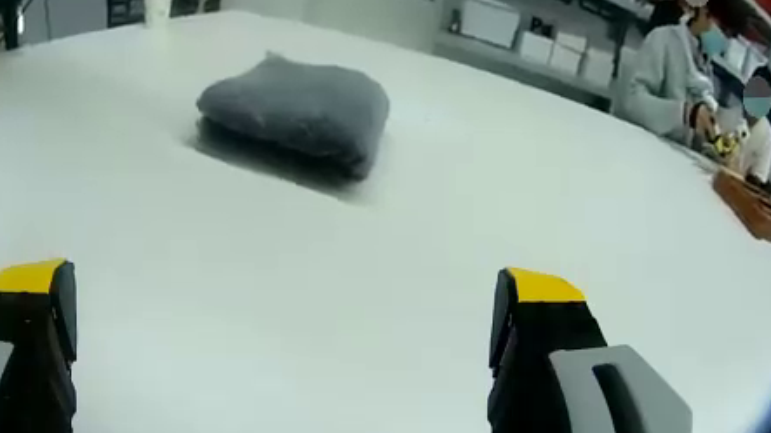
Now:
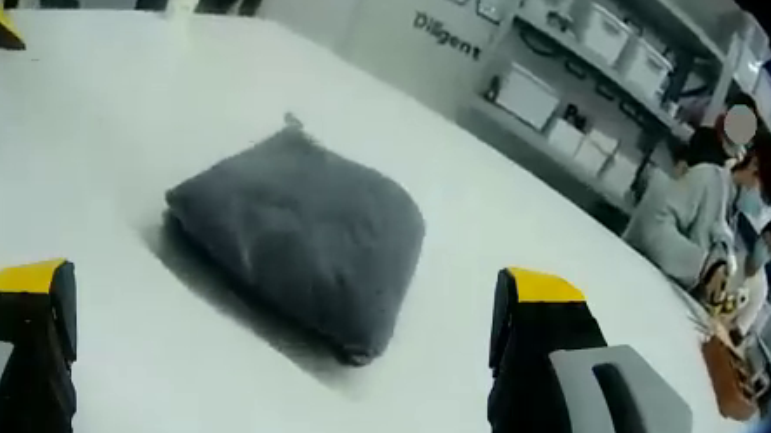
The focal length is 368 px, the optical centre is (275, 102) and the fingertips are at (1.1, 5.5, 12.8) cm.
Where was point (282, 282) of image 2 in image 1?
[287, 131]
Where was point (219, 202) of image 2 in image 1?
[231, 95]
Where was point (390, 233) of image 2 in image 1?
[363, 97]
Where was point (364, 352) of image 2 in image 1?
[358, 161]
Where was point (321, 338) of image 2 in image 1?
[324, 159]
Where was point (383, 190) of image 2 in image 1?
[353, 77]
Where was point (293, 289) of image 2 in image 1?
[296, 134]
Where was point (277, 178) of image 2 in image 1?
[269, 81]
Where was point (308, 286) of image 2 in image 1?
[306, 126]
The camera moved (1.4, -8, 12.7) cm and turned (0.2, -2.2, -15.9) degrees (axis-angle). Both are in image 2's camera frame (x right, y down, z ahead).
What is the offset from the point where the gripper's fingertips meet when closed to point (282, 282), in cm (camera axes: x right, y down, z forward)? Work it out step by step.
Match in image 1: (287, 131)
Lens distortion: too large to triangulate
Estimated depth ≈ 20.6 cm
Right of the camera ≈ 0.5 cm
Down from the camera ≈ 11.0 cm
From the fingertips = (right, down, depth) - fingertips = (0.5, 11.0, 20.6) - (1.1, 5.5, 12.8) = (-0.6, 5.5, 7.8) cm
Would the fingertips close on that exact spot? no
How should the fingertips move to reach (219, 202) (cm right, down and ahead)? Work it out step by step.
Match in image 1: (231, 95)
Lens distortion: small
Without the rotation = (231, 95) rotated by (-0.2, 2.2, 15.9) degrees = (249, 86)
Disparity in y = 86 - 202 = -116 px
Pixels from centre = 86 - 102 = -16 px
Depth = (focal length × move down - pixels from centre × move ahead) / disparity = (368 × (-8) - (-16) × 12.7) / (-116) = (-2944 - (-203.2)) / (-116) = -2740.8 / (-116) = 23.6 cm
Right of the camera ≈ -3.7 cm
Down from the camera ≈ 6.7 cm
From the fingertips = (right, down, depth) - fingertips = (-3.7, 6.7, 23.6) - (1.1, 5.5, 12.8) = (-4.8, 1.2, 10.8) cm
Would the fingertips close on that exact spot? no
